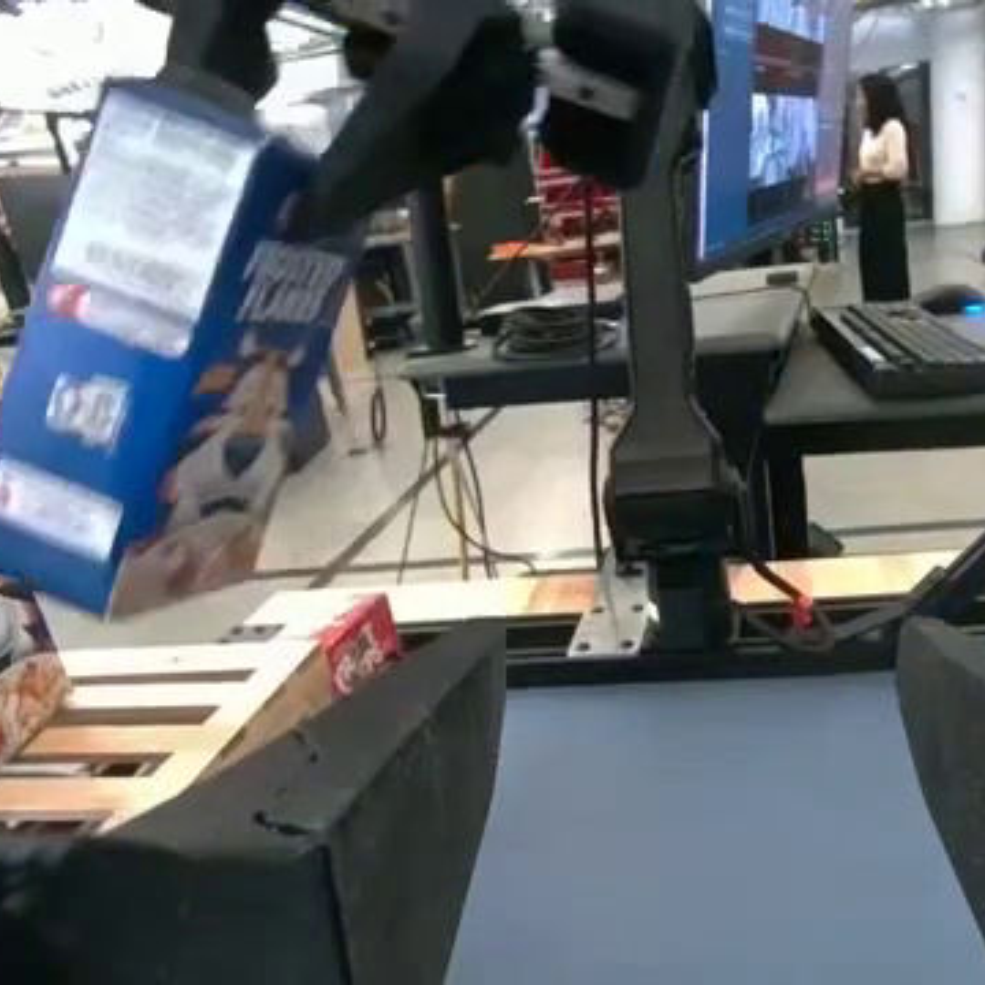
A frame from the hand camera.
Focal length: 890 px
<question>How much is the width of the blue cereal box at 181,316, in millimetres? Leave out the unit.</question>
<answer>70</answer>
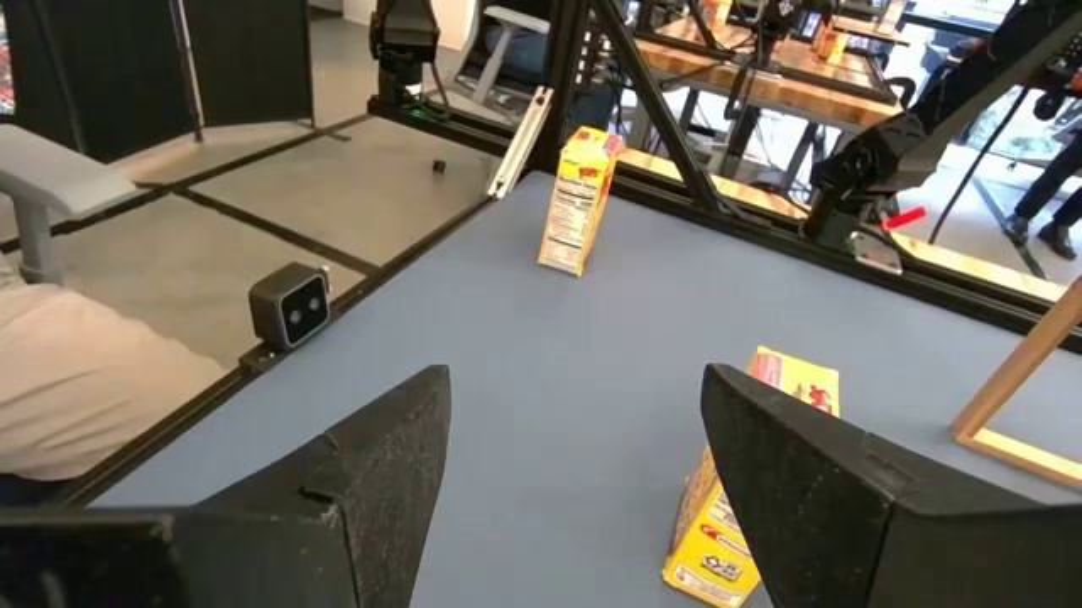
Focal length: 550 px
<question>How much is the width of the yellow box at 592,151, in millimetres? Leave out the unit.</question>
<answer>49</answer>
